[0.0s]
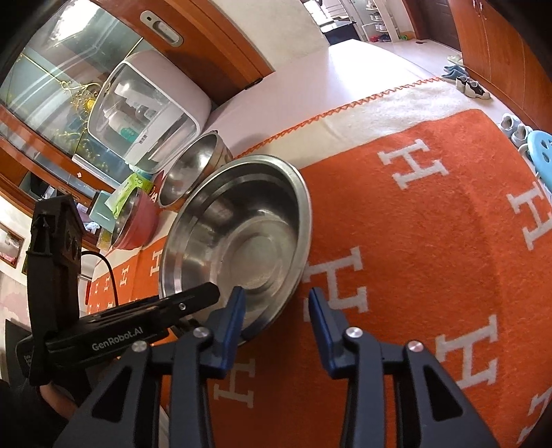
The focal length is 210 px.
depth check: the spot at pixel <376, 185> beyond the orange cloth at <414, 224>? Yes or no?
Yes
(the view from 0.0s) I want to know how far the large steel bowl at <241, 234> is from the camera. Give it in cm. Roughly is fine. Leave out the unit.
20
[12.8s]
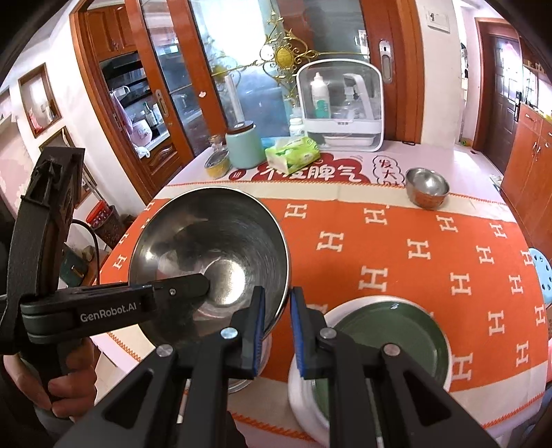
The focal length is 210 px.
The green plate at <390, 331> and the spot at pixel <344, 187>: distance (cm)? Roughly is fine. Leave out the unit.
36
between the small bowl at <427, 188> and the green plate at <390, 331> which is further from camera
small bowl
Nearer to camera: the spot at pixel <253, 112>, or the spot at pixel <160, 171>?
spot at pixel <253, 112>
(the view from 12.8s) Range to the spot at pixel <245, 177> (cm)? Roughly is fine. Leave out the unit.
60
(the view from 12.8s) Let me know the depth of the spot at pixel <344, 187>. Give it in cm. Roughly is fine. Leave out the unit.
48
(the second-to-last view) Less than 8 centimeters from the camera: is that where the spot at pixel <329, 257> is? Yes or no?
No
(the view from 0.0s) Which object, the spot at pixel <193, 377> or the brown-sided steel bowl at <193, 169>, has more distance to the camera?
brown-sided steel bowl at <193, 169>
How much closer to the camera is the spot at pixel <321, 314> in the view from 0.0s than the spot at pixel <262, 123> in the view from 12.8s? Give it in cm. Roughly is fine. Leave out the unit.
66
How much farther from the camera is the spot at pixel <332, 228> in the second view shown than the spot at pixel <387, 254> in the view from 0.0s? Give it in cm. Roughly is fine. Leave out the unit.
28
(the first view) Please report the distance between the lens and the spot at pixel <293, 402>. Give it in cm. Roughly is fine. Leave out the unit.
11
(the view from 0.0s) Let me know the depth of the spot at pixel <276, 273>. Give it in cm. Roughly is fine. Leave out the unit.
16
